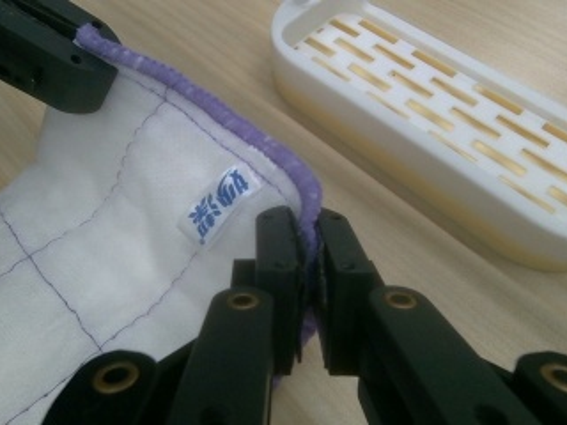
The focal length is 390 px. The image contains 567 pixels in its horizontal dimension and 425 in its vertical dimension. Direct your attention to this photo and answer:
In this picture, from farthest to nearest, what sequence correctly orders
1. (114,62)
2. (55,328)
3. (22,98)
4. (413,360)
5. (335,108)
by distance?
(22,98), (335,108), (55,328), (114,62), (413,360)

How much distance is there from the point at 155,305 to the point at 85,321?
35 millimetres

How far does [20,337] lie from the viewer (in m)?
0.13

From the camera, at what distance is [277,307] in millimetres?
74

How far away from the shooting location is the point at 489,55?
0.648 feet

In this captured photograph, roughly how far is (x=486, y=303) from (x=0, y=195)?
0.650 feet

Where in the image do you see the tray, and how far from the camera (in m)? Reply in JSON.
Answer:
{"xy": [463, 114], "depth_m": 0.164}

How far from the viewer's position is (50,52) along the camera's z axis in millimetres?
104

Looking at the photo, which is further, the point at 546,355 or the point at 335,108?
the point at 335,108

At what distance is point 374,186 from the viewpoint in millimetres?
161

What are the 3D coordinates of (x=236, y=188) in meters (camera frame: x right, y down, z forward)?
(-0.012, -0.006, 0.099)

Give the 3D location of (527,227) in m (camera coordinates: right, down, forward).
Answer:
(0.080, 0.005, 0.130)

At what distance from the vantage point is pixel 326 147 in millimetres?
170

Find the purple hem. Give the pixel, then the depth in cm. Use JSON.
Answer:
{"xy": [305, 183], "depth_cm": 9.3}

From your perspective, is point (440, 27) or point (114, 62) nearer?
point (114, 62)

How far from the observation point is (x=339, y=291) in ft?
0.24

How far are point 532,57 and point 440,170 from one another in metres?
0.11

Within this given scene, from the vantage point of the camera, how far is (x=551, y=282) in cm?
14.4

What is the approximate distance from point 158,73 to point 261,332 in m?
0.07

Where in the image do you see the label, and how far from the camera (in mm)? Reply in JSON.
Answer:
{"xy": [224, 206], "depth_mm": 100}
